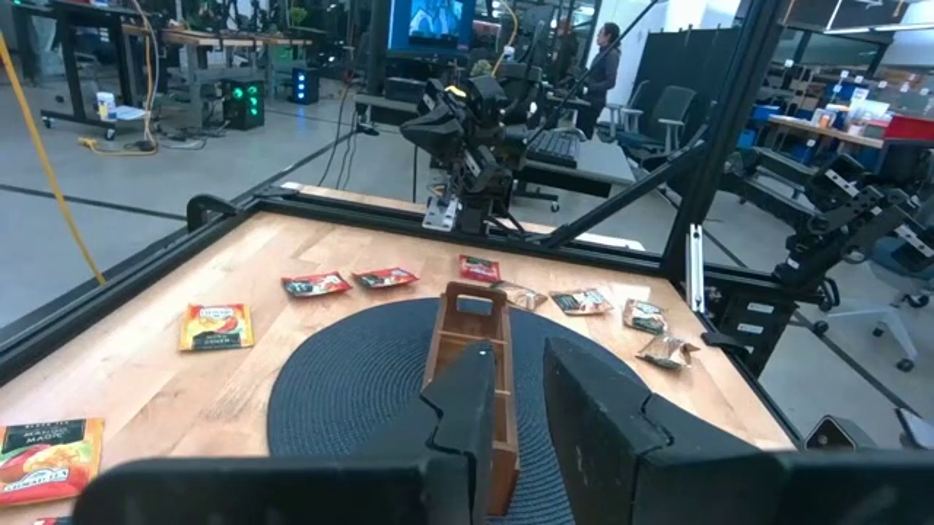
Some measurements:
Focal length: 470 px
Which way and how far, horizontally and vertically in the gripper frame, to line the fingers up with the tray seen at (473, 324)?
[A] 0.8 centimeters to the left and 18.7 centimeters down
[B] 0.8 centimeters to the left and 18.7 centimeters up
A
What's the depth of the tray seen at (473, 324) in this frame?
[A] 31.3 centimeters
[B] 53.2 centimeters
B
